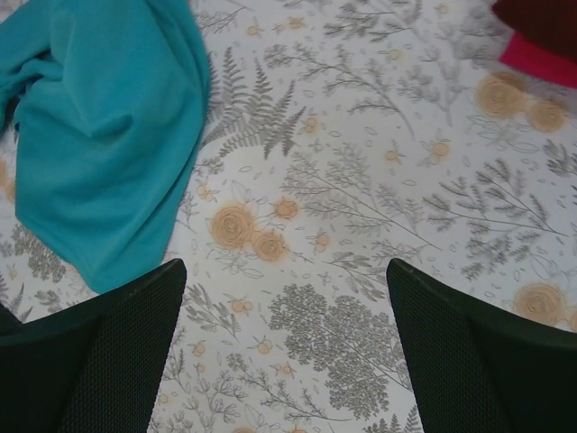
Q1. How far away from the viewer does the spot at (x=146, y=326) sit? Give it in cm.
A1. 10.8

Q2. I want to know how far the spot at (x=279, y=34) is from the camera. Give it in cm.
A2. 33.2

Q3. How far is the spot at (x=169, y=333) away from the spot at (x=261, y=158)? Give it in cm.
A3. 23.2

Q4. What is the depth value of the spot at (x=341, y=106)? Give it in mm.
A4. 323

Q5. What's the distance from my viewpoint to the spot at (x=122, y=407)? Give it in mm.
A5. 94

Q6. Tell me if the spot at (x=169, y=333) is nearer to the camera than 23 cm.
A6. Yes

